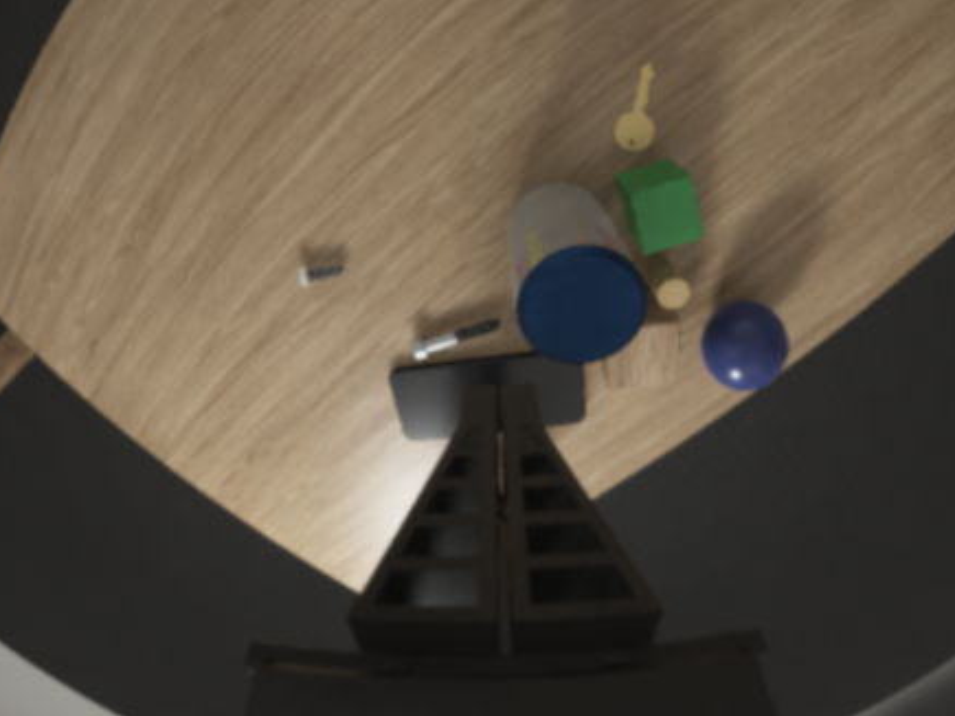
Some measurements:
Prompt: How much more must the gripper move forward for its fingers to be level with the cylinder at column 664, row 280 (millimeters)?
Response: Something like 201 mm.

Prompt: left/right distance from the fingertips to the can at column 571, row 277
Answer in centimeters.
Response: Close to 3.6 cm right.

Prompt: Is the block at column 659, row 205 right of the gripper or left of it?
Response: Right, that's it.

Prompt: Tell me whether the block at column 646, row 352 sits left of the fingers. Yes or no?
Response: No.

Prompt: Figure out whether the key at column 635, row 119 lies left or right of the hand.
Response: Confirmed: right.

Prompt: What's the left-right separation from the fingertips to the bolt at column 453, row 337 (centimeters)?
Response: Something like 3.0 cm left.

